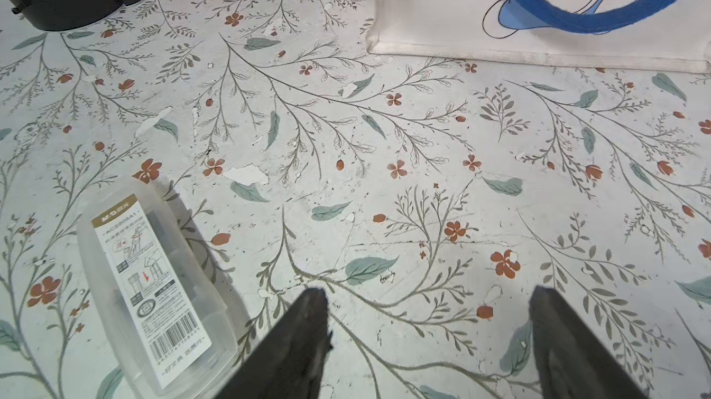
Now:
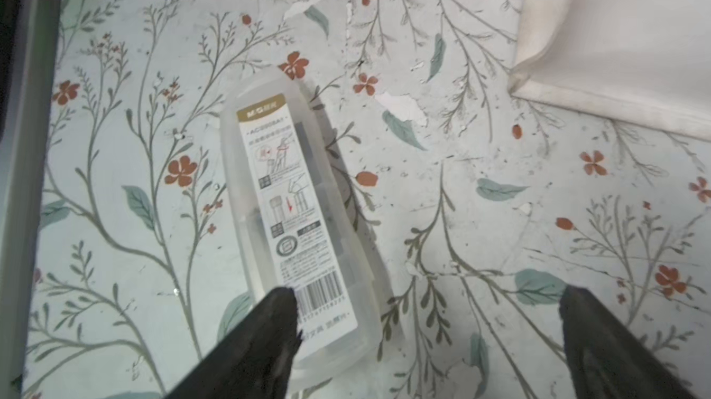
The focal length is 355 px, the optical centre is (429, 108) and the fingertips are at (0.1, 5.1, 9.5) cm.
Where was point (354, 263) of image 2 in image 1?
[208, 301]
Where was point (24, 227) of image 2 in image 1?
out of view
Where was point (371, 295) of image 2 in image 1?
[225, 319]
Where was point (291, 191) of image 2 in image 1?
[147, 266]
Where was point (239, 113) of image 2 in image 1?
[94, 220]
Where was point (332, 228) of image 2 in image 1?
[186, 281]
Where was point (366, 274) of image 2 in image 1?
[220, 306]
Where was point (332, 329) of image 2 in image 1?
[190, 354]
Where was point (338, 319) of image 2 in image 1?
[194, 345]
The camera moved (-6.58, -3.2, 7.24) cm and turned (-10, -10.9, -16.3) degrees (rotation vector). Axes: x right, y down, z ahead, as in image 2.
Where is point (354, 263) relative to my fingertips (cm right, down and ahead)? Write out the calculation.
In image 1: (208, 301)
Lens distortion: small
Corrected for the turn = (208, 301) rotated by (10, 10.9, 16.3) degrees = (272, 165)
Disparity in y = 165 − 263 = -98 px
Pixels from centre = 165 − 108 = 57 px
Depth = (focal length × move down − pixels from centre × move ahead) / disparity = (355 × (-3.2) − 57 × 7.24) / (-98) = (-1136 − 412.68) / (-98) = -1548.68 / (-98) = 15.8 cm
Right of the camera ≈ -3.3 cm
Down from the camera ≈ 6.4 cm
Offset = (right, down, depth) − fingertips = (-3.3, 6.4, 15.8) − (0.1, 5.1, 9.5) = (-3.4, 1.3, 6.3) cm
Between the fingers? no
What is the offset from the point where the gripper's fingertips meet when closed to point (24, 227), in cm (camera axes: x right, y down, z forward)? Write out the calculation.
In image 1: out of view, so can't triangulate
Estimated depth ≈ 17.1 cm
Right of the camera ≈ -19.6 cm
Down from the camera ≈ 5.4 cm
Offset = (right, down, depth) − fingertips = (-19.6, 5.4, 17.1) − (0.1, 5.1, 9.5) = (-19.7, 0.3, 7.6) cm
Between the fingers? no
